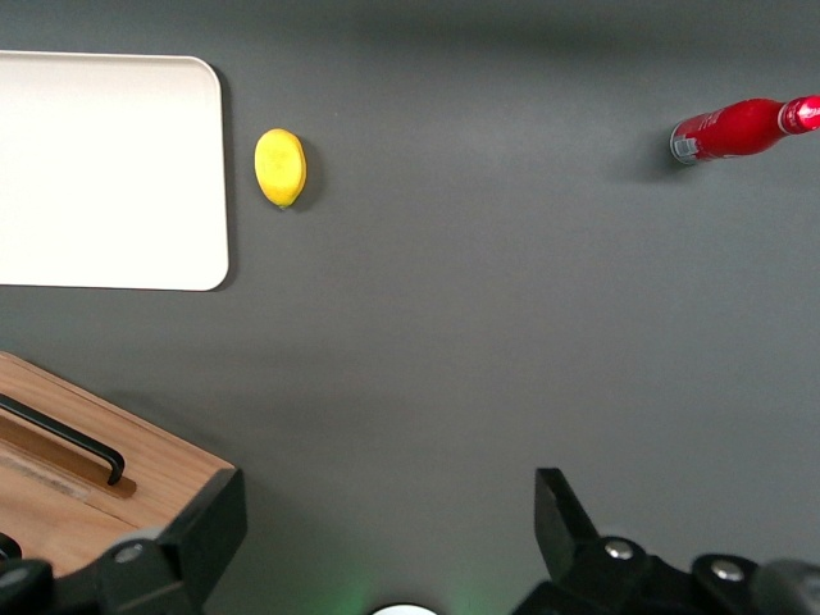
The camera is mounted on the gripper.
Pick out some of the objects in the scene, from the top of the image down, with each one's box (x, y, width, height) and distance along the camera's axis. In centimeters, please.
1. white tray: [0, 51, 228, 240], 58.7 cm
2. red bottle: [670, 96, 150, 68], 44.2 cm
3. yellow lemon: [255, 128, 51, 80], 55.1 cm
4. wooden drawer box: [0, 352, 232, 225], 47.5 cm

